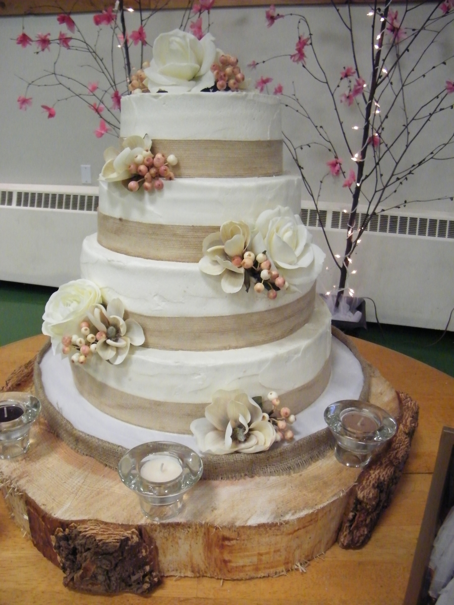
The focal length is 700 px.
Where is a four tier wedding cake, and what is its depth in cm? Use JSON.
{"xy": [194, 258], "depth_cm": 78.7}
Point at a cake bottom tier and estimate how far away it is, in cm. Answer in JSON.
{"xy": [206, 374], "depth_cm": 78.2}
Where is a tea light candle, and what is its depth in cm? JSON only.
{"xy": [161, 469], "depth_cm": 72.7}
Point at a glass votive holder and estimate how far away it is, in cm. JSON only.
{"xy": [160, 476], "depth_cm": 71.8}
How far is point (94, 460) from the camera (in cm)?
79.9
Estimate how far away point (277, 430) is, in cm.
79.5
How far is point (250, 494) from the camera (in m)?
0.757
